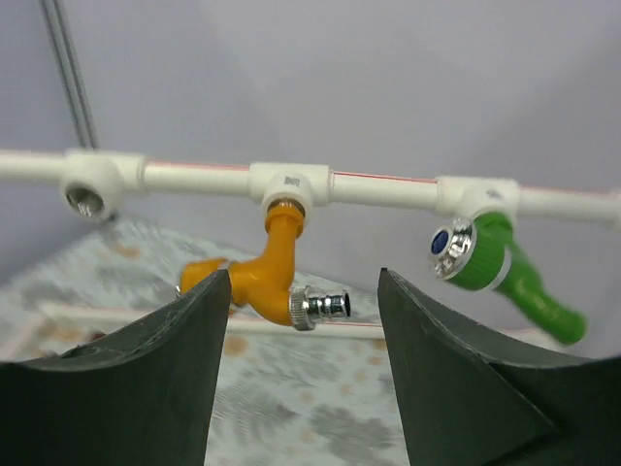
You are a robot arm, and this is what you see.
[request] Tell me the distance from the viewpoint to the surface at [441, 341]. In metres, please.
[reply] 0.083 m.
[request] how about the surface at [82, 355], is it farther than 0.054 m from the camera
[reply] Yes.
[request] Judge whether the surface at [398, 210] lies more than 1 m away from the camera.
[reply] No.
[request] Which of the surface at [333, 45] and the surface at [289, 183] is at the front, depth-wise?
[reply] The surface at [289, 183].
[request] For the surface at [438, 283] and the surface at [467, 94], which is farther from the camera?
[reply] The surface at [438, 283].
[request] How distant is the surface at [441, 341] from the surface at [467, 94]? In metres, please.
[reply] 0.544 m.
